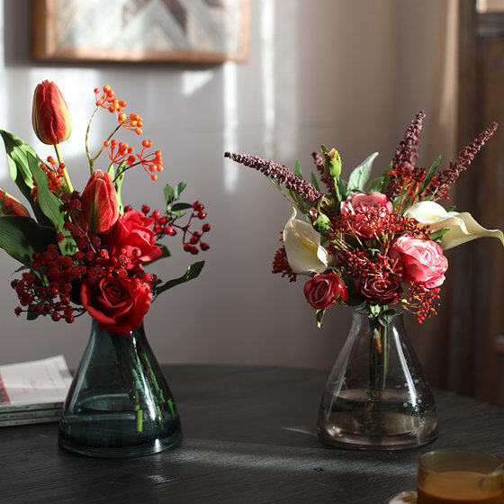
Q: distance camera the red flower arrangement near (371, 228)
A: 1.39 meters
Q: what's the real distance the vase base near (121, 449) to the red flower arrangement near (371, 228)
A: 0.40 meters
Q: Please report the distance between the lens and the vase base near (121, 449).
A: 1.45 meters
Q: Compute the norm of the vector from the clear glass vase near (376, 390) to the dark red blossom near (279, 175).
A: 0.29 meters
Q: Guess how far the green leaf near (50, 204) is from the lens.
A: 1.41 meters
